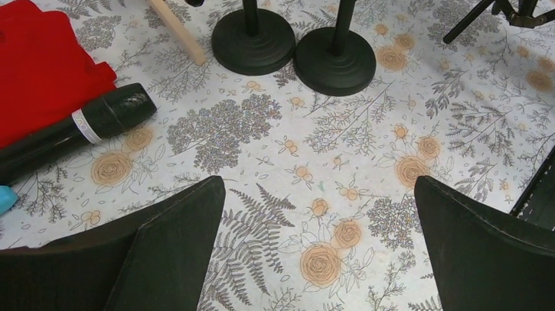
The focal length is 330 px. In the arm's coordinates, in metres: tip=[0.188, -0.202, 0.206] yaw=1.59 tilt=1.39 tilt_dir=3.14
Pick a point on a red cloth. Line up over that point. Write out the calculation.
Red cloth: at (53, 79)
Where the gripper would land: (299, 255)
Offset right in the picture ~ -0.266 m
Offset up in the picture ~ 0.164 m
Picture right, in the arm's axes = (cos(yaw), sin(yaw)) = (cos(1.59), sin(1.59)) = (-0.019, 1.000)
Picture up, in the arm's axes = (-sin(yaw), cos(yaw)) = (-1.000, -0.019)
Move = offset right * picture right + offset up * picture up = -0.266 * (-0.019, 1.000) + 0.164 * (-1.000, -0.019) = (-0.159, -0.269) m
Target = tip + move = (0.188, -0.202) + (-0.159, -0.269) = (0.029, -0.471) m
Length of the move = sqrt((-0.159)**2 + (-0.269)**2) = 0.312 m
Lined up before the move (within 0.02 m)? 0.312 >= 0.02, so no
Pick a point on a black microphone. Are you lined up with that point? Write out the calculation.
Black microphone: at (122, 108)
Where the gripper would land: (299, 255)
Offset right in the picture ~ -0.187 m
Offset up in the picture ~ 0.132 m
Picture right, in the arm's axes = (cos(yaw), sin(yaw)) = (cos(1.59), sin(1.59)) = (-0.019, 1.000)
Picture up, in the arm's axes = (-sin(yaw), cos(yaw)) = (-1.000, -0.019)
Move = offset right * picture right + offset up * picture up = -0.187 * (-0.019, 1.000) + 0.132 * (-1.000, -0.019) = (-0.128, -0.190) m
Target = tip + move = (0.188, -0.202) + (-0.128, -0.190) = (0.060, -0.392) m
Length of the move = sqrt((-0.128)**2 + (-0.190)**2) = 0.229 m
Lined up (within 0.02 m)? 0.229 >= 0.02, so no
